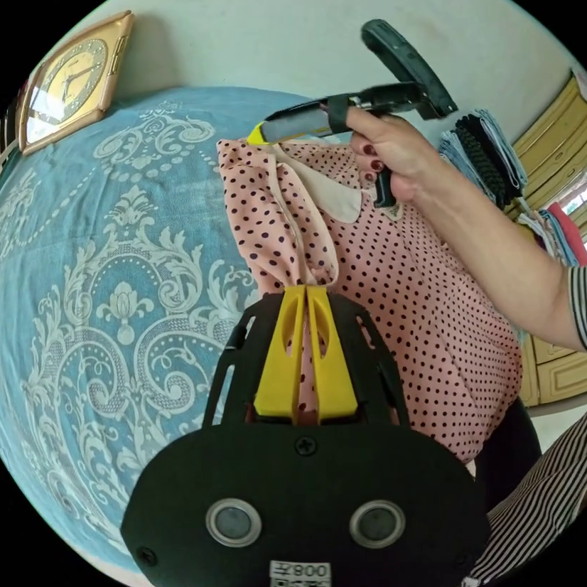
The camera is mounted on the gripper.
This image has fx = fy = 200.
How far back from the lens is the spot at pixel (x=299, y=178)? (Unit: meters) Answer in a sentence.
The camera sees the spot at pixel (x=299, y=178) at a depth of 0.227m.
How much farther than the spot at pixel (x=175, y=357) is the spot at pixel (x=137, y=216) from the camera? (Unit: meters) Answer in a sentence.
Compared with the spot at pixel (x=175, y=357), the spot at pixel (x=137, y=216) is farther from the lens by 0.032m.
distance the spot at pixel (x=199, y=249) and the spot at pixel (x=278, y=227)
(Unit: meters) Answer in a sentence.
The real-world distance between the spot at pixel (x=199, y=249) and the spot at pixel (x=278, y=227) is approximately 0.082m.
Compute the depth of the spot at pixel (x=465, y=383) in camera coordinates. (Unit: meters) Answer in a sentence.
The distance between the lens and the spot at pixel (x=465, y=383) is 0.203m.
